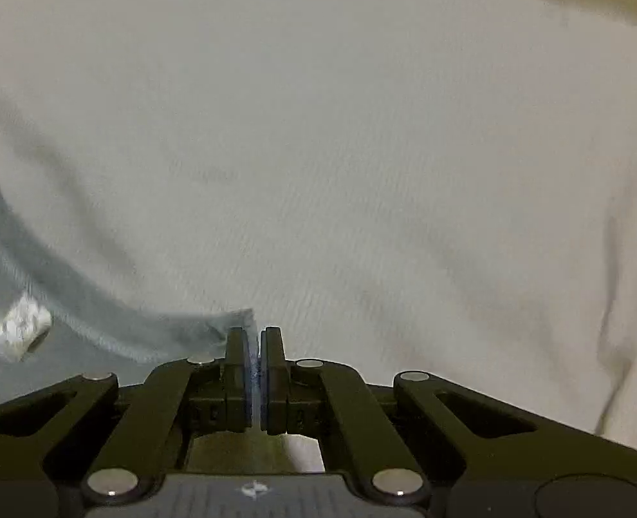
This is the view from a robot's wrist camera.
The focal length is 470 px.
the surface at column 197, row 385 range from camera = 9.5 cm
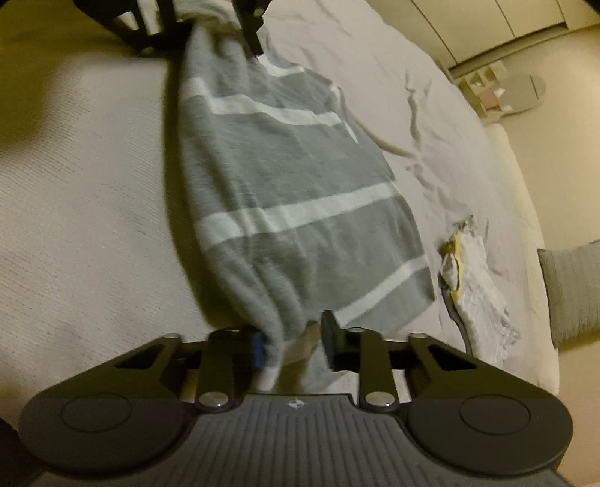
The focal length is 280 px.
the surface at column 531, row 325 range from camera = 74.4 cm
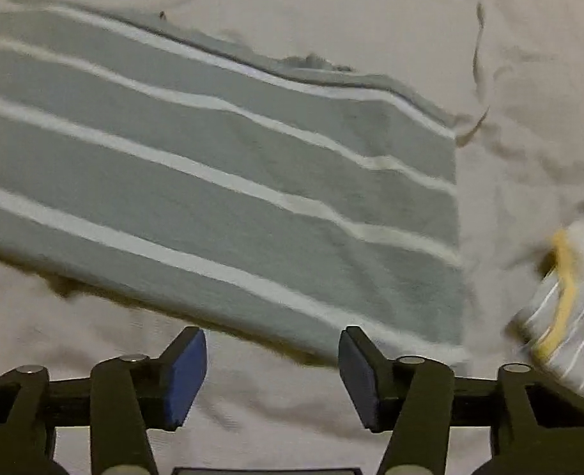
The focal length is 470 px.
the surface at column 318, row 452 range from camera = 24.1 cm
